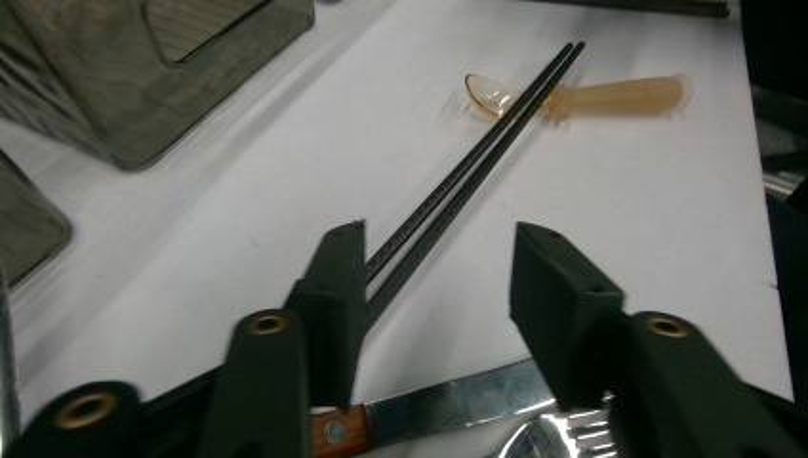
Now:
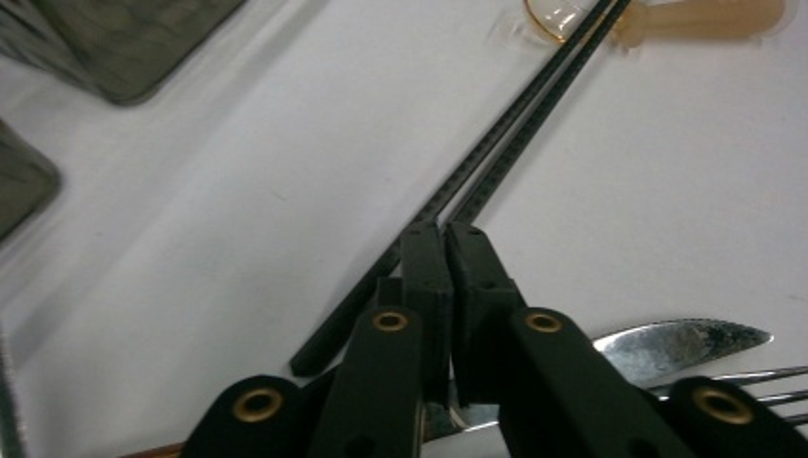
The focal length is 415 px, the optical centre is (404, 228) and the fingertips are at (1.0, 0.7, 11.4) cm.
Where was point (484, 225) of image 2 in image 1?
[430, 267]
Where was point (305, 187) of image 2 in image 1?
[280, 237]
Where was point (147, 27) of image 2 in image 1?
[156, 109]
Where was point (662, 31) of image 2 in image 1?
[585, 108]
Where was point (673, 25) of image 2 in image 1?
[594, 103]
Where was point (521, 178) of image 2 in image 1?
[464, 228]
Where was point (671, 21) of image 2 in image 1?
[592, 100]
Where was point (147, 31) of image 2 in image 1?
[156, 111]
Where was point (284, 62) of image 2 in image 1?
[268, 135]
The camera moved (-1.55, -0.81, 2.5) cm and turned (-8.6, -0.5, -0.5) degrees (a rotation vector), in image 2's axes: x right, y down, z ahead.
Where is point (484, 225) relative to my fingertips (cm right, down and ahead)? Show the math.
In image 1: (430, 267)
Lens distortion: small
Corrected for the turn = (430, 267) rotated by (8.6, 0.5, 0.5) degrees = (433, 205)
Shift in x = 433 − 484 = -51 px
Pixels from centre = 433 − 404 = 29 px
Depth = (focal length × move right − pixels from centre × move ahead) / shift = (415 × (-1.55) − 29 × 2.5) / (-51) = (-643.25 − 72.5) / (-51) = -715.75 / (-51) = 14.0 cm
Right of the camera = (x − centre x) × depth / focal length = (484 − 404) × 14.0 / 415 = 2.7 cm
Down from the camera = (y − centre y) × depth / focal length = (225 − 228) × 14.0 / 415 = -0.1 cm
From the fingertips = (right, down, depth) − fingertips = (2.7, -0.1, 14.0) − (1.0, 0.7, 11.4) = (1.7, -0.8, 2.6) cm
Would closing now pinch that exact spot? no
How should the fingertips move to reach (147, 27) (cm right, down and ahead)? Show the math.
In image 1: (156, 109)
Lens distortion: small
Corrected for the turn = (156, 109) rotated by (8.6, 0.5, 0.5) degrees = (148, 37)
Shift in y = 37 − 27 = 10 px
Pixels from centre = 37 − 228 = -191 px
Depth = (focal length × move down − pixels from centre × move ahead) / shift = (415 × (-0.81) − (-191) × 2.5) / 10 = (-336.15 − (-477.5)) / 10 = 141.35 / 10 = 14.1 cm
Right of the camera ≈ -8.8 cm
Down from the camera ≈ -7.0 cm
From the fingertips = (right, down, depth) − fingertips = (-8.8, -7.0, 14.1) − (1.0, 0.7, 11.4) = (-9.8, -7.7, 2.7) cm
Would closing now pinch that exact spot? no
